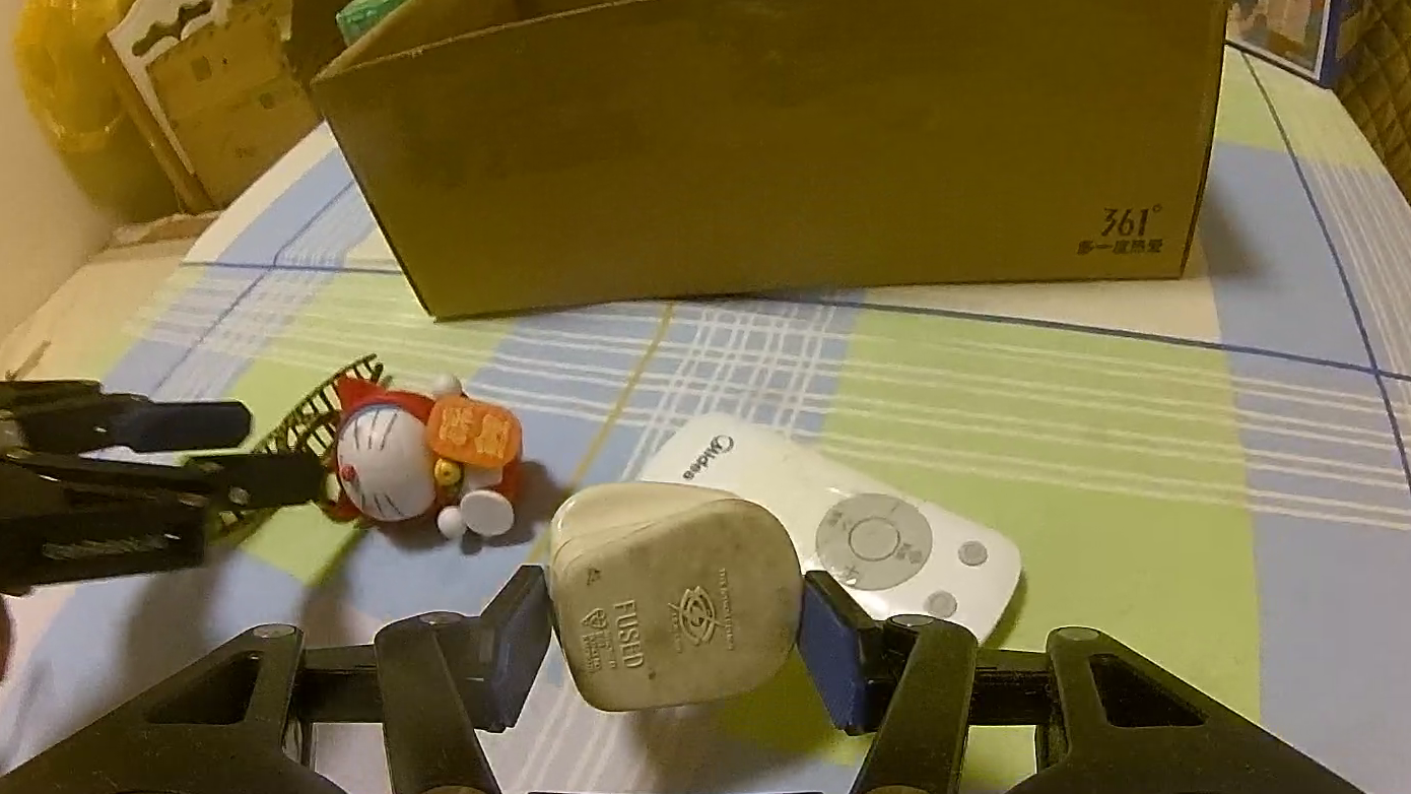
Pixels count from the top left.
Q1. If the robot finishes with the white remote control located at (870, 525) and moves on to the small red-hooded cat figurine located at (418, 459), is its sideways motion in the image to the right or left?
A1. Left.

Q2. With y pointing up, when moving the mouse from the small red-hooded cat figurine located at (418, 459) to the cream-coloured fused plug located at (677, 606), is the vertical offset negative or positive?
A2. Negative.

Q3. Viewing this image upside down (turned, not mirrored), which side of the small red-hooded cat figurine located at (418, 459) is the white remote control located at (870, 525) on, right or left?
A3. Left.

